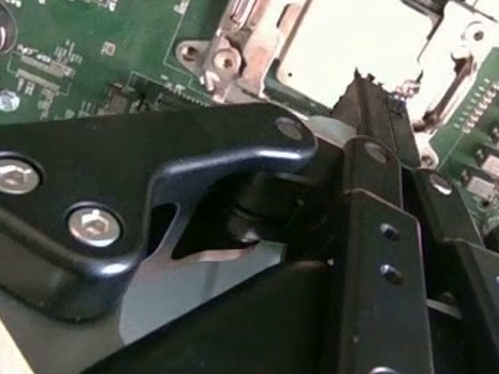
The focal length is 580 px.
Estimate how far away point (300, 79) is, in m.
0.20
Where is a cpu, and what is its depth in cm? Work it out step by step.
Location: (351, 31)
Edge pixels: (299, 18), (408, 78)
Span in pixels = √((408 − 299)² + (78 − 18)²) = 124 px
Physical span ≈ 4.1 cm
Depth = focal length × physical span / span in pixels = 580 × 4.1 / 124 = 19.2 cm
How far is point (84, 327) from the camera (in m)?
0.07
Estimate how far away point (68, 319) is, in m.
0.07
